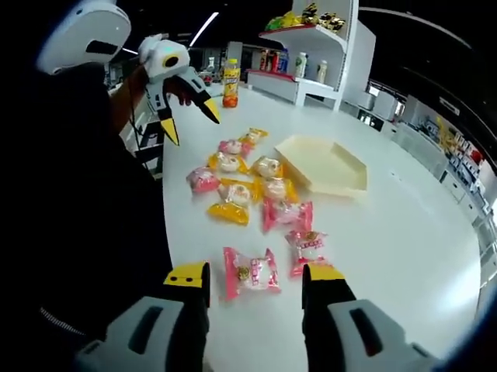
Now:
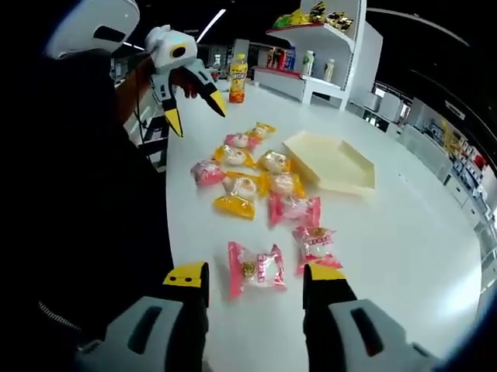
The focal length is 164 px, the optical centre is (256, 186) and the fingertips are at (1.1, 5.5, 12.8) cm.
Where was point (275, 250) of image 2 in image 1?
[269, 255]
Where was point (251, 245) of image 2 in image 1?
[245, 250]
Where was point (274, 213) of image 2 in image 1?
[267, 218]
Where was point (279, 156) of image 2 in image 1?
[271, 162]
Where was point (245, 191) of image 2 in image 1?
[239, 198]
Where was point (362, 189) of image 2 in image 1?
[353, 191]
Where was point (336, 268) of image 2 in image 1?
[332, 269]
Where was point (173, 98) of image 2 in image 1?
[168, 107]
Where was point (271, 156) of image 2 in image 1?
[264, 162]
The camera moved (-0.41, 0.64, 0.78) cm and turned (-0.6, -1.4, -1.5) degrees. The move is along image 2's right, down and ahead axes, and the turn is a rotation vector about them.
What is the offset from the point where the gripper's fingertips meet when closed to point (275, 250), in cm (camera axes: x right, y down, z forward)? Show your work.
Same point in image 1: (269, 255)
Lens distortion: small
With the camera's turn undone = (269, 255) rotated by (0.6, 1.4, 1.5) degrees = (271, 253)
Parallax in x = 271 - 275 = -4 px, too small to triangulate
Depth: about 14.7 cm
Right of the camera: about 1.9 cm
Down from the camera: about 6.1 cm
From the fingertips = (right, down, depth) - fingertips = (1.9, 6.1, 14.7) - (1.1, 5.5, 12.8) = (0.8, 0.6, 1.9) cm
Between the fingers? no
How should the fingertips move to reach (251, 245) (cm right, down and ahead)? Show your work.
Same point in image 1: (245, 250)
Lens distortion: small
With the camera's turn undone = (245, 250) rotated by (0.6, 1.4, 1.5) degrees = (247, 248)
Parallax in x = 247 - 251 = -4 px, too small to triangulate
Depth: about 17.5 cm
Right of the camera: about -0.6 cm
Down from the camera: about 6.5 cm
From the fingertips = (right, down, depth) - fingertips = (-0.6, 6.5, 17.5) - (1.1, 5.5, 12.8) = (-1.7, 1.0, 4.7) cm
Between the fingers? no
